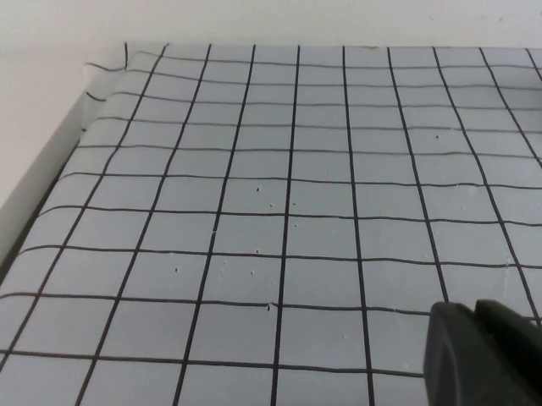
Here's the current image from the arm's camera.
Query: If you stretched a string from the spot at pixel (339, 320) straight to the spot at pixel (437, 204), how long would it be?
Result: Roughly 155mm.
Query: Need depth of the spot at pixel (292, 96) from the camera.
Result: I'd say 608mm.
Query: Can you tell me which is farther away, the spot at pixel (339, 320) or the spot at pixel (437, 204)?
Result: That would be the spot at pixel (437, 204).
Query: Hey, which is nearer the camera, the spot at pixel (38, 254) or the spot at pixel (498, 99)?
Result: Closer: the spot at pixel (38, 254)
